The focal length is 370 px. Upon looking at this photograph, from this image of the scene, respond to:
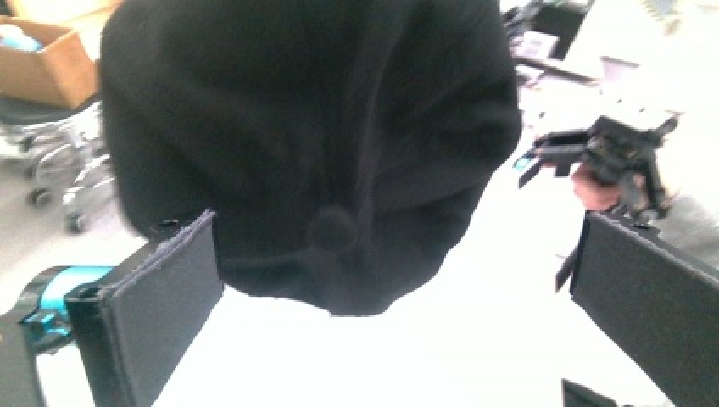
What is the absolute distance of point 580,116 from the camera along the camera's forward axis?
2225 millimetres

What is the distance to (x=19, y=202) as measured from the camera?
1.342 meters

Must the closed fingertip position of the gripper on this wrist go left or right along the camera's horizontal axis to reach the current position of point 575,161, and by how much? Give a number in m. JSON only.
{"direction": "right", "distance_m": 0.231}

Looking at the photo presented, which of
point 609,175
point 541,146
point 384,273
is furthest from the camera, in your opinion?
point 541,146

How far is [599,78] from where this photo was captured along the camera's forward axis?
2.594 metres

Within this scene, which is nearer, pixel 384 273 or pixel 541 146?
pixel 384 273

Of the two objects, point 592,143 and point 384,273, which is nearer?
point 384,273

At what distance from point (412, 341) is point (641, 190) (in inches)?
11.77

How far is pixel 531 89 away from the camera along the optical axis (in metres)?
2.423

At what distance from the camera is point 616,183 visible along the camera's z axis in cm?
39.4

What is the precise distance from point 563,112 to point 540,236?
6.422ft

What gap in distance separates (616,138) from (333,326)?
37.4 cm

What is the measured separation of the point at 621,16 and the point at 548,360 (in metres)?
4.064

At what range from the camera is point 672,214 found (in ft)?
1.426

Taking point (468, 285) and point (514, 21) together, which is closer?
point (468, 285)

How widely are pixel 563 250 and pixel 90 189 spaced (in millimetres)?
1451

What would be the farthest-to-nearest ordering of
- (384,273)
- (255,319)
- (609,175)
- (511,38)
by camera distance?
(511,38)
(255,319)
(609,175)
(384,273)

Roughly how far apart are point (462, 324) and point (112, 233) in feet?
4.238

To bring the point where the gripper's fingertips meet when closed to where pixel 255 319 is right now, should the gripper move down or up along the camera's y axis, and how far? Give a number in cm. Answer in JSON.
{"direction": "down", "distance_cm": 13.8}

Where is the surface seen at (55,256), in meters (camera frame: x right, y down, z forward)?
(-1.005, 0.176, 1.203)

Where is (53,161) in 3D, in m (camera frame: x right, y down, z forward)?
(-1.141, -0.155, 1.358)

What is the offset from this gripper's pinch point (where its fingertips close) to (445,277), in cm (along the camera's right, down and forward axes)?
(11.4, 9.9, 42.0)

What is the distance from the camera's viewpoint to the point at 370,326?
468 mm

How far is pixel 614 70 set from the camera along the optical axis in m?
2.765

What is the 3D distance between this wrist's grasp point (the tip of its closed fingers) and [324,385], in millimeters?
362

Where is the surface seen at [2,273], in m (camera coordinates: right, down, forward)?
(-1.117, 0.220, 1.144)

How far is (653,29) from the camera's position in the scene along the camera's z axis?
320.7 cm
